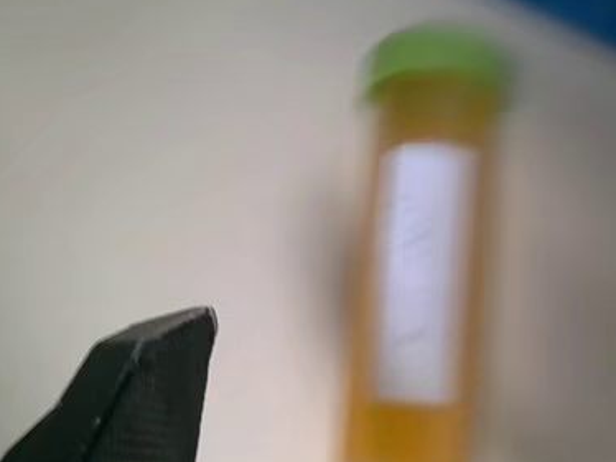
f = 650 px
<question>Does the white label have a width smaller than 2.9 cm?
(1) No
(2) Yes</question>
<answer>(2)</answer>
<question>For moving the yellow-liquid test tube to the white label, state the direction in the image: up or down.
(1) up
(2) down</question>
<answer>(2)</answer>
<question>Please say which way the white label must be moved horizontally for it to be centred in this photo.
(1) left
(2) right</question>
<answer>(1)</answer>
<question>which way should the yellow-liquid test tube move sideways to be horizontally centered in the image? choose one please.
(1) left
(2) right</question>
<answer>(1)</answer>
